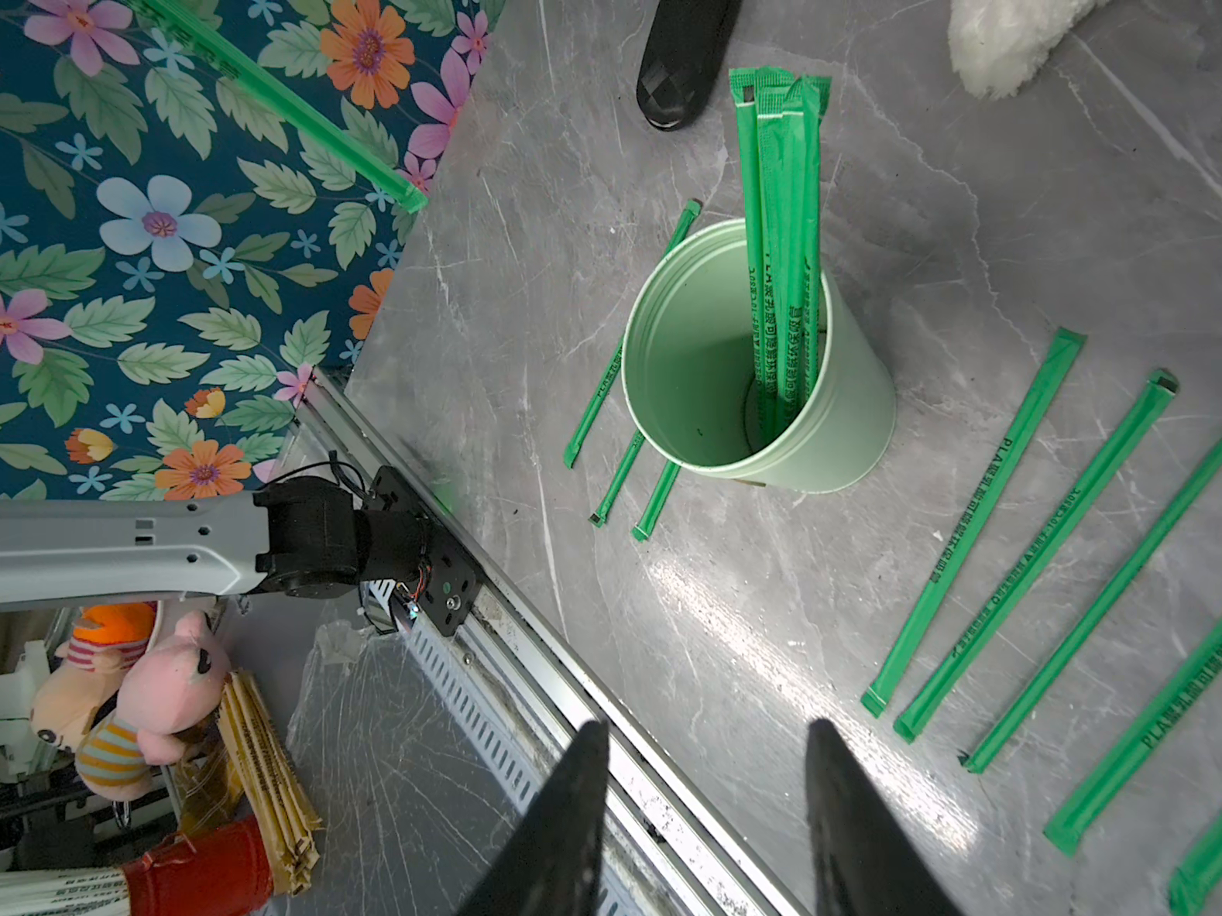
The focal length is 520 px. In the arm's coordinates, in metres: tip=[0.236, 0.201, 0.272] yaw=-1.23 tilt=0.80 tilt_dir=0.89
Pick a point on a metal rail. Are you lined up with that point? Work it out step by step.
Metal rail: at (534, 635)
Where the gripper would land if lowered vertically: (892, 619)
Error right in the picture ≈ -0.297 m
Error up in the picture ≈ -0.030 m
Picture right, in the arm's axes = (cos(yaw), sin(yaw)) = (cos(-1.23), sin(-1.23)) = (0.334, -0.942)
Picture up, in the arm's axes = (-sin(yaw), cos(yaw)) = (0.942, 0.334)
Move = error right · picture right + error up · picture up = -0.297 · (0.334, -0.942) + (-0.030) · (0.942, 0.334) = (-0.127, 0.270) m
New position = tip + move = (0.236, 0.201) + (-0.127, 0.270) = (0.109, 0.471) m
Distance to move = √((-0.127)² + 0.270²) = 0.298 m
Lined up (within 0.02 m)? 0.298 ≥ 0.02, so no
